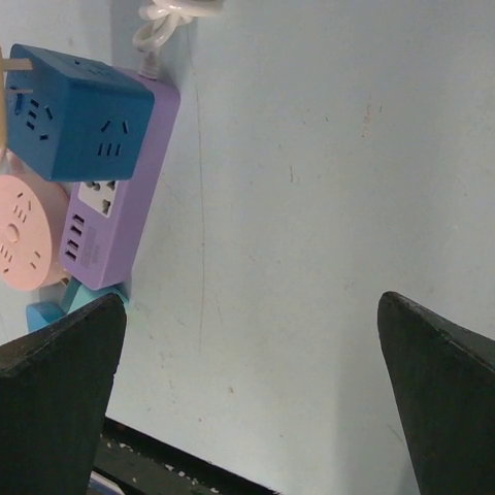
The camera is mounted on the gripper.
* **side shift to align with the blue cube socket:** Left by 4 inches.
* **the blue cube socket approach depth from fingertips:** 5 inches.
